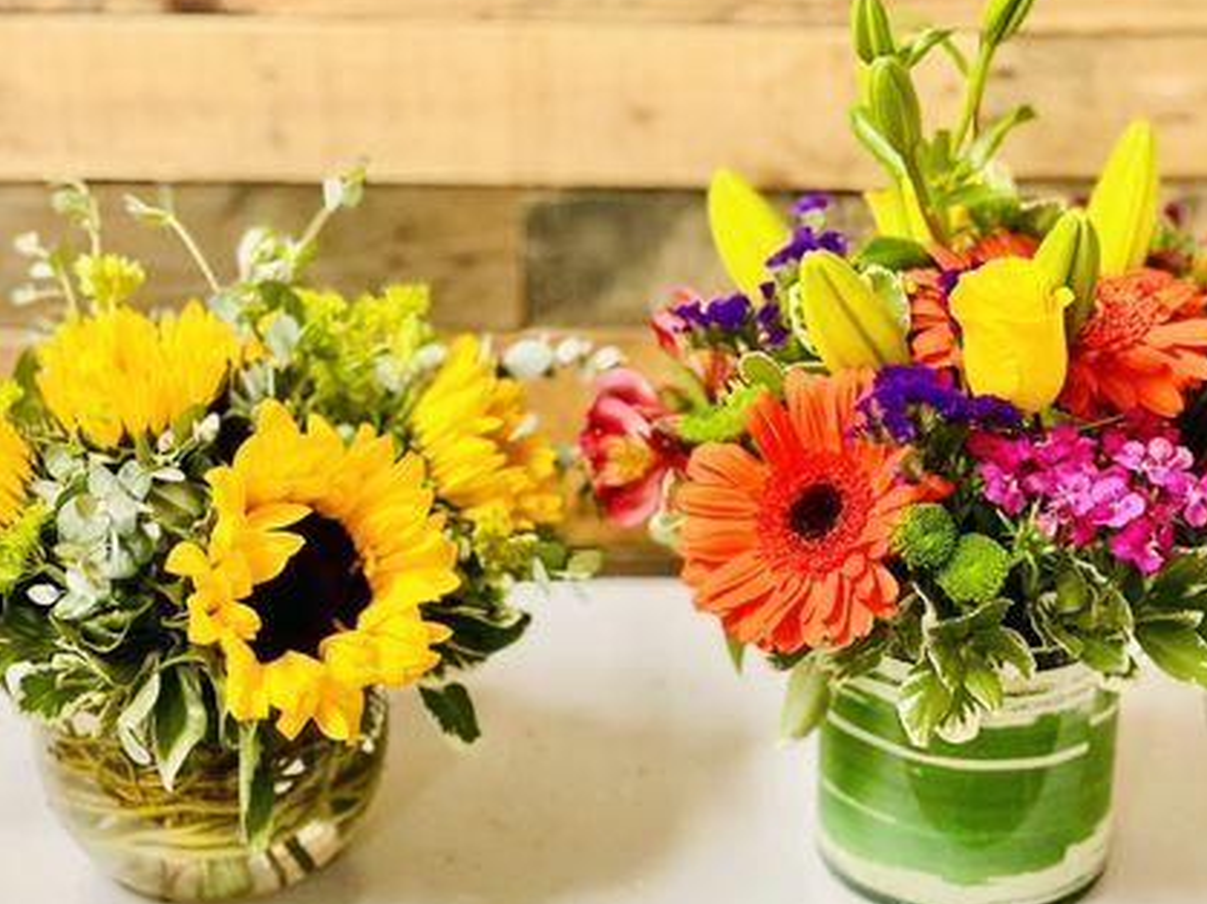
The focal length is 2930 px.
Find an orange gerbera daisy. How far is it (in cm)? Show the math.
Location: (796, 519)
Edges: (767, 649), (828, 378)
Size in pixels = √((828 - 767)² + (649 - 378)²) = 278 px
Actual size ≈ 10.9 cm
Depth = focal length × actual size / size in pixels = 2930 × 10.9 / 278 = 114.9 cm
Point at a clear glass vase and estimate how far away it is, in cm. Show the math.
Location: (208, 810)
Edges: (59, 816), (370, 801)
Size in pixels = √((370 - 59)² + (816 - 801)²) = 311 px
Actual size ≈ 13.1 cm
Depth = focal length × actual size / size in pixels = 2930 × 13.1 / 311 = 123.4 cm
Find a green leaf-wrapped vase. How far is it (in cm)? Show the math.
Location: (972, 798)
Edges: (819, 816), (1110, 784)
Size in pixels = √((1110 - 819)² + (816 - 784)²) = 293 px
Actual size ≈ 12.5 cm
Depth = focal length × actual size / size in pixels = 2930 × 12.5 / 293 = 125.0 cm
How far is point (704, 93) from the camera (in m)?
1.533
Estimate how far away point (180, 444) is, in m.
1.177
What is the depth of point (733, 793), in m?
1.365
